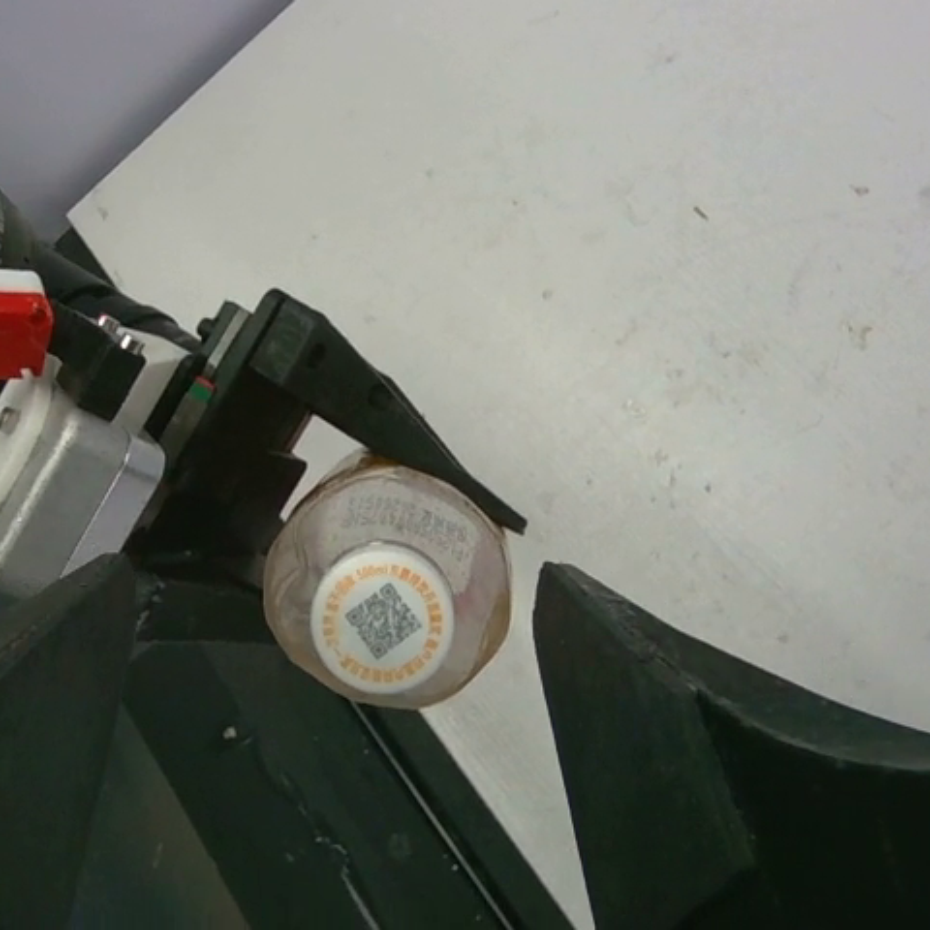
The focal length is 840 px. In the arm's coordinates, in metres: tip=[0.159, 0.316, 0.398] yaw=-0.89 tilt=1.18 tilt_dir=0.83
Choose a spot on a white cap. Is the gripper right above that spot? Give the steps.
White cap: pixel (380, 619)
Going straight down, the gripper lands at: (375, 585)
Gap right in the image ≈ 0.001 m
Gap up in the image ≈ -0.006 m
Image right, in the arm's axes = (cos(yaw), sin(yaw)) = (cos(-0.89), sin(-0.89)) = (0.629, -0.777)
Image up, in the arm's axes = (-sin(yaw), cos(yaw)) = (0.777, 0.629)
Move = gap right × image right + gap up × image up = 0.001 × (0.629, -0.777) + (-0.006) × (0.777, 0.629) = (-0.004, -0.005) m
Target = tip + move = (0.159, 0.316) + (-0.004, -0.005) = (0.155, 0.311) m
Length of the move = √((-0.004)² + (-0.005)²) = 0.006 m
Lined up (within 0.02 m)? 0.006 < 0.02, so yes
